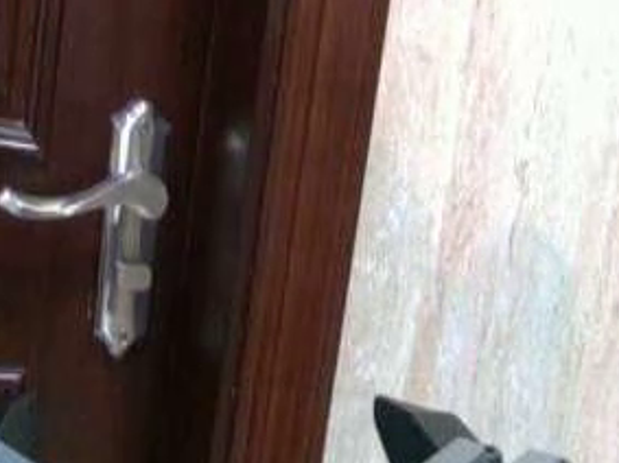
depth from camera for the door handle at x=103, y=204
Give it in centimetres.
46.2 cm
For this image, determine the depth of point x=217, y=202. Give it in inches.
19.6 in
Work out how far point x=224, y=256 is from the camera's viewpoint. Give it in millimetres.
486 mm
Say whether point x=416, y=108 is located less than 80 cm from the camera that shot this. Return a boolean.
true
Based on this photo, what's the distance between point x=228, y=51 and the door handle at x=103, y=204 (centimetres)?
12.1 cm
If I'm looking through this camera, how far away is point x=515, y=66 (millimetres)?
541 mm
